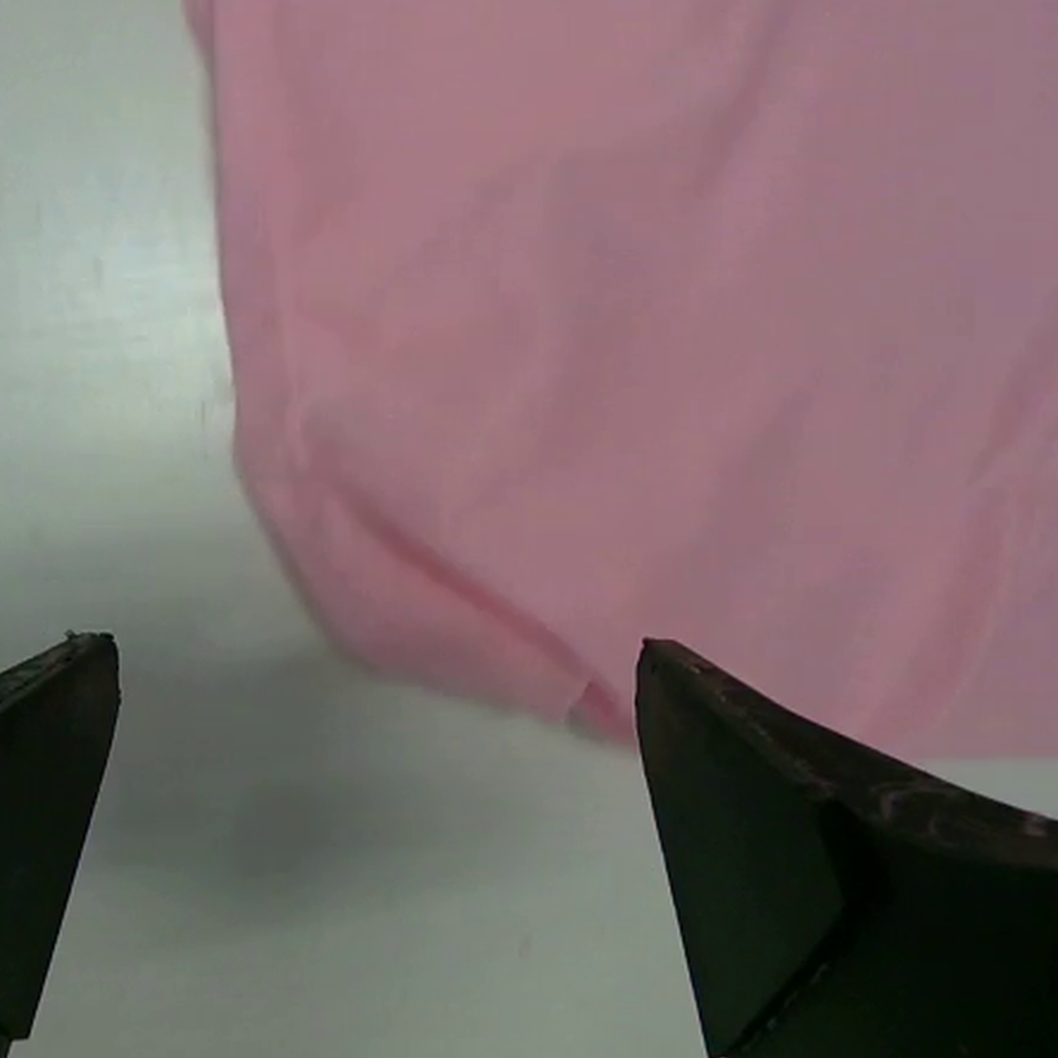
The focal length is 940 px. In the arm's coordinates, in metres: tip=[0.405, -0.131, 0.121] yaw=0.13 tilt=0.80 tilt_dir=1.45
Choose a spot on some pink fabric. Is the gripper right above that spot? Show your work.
Pink fabric: at (726, 312)
Spot straight below the gripper: (290, 570)
Error right in the picture ≈ 0.119 m
Error up in the picture ≈ 0.069 m
Picture right, in the arm's axes = (cos(yaw), sin(yaw)) = (cos(0.13), sin(0.13)) = (0.992, 0.130)
Picture up, in the arm's axes = (-sin(yaw), cos(yaw)) = (-0.130, 0.992)
Move = error right × picture right + error up × picture up = 0.119 × (0.992, 0.130) + 0.069 × (-0.130, 0.992) = (0.109, 0.084) m
Goal = tip + move = (0.405, -0.131) + (0.109, 0.084) = (0.514, -0.047) m
Length of the move = √(0.109² + 0.084²) = 0.138 m
Lined up (within 0.02 m)? 0.138 ≥ 0.02, so no
